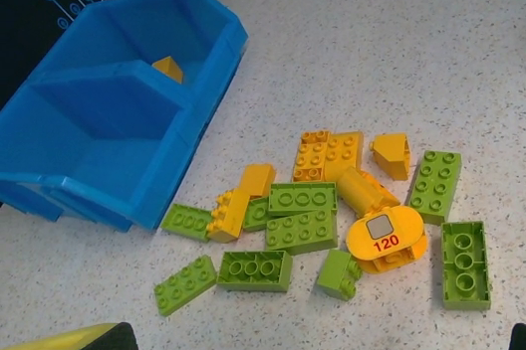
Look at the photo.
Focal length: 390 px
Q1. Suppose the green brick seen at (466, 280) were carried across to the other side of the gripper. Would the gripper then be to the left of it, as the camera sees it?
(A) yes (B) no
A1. (B)

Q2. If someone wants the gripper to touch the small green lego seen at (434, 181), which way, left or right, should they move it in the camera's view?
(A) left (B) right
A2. (B)

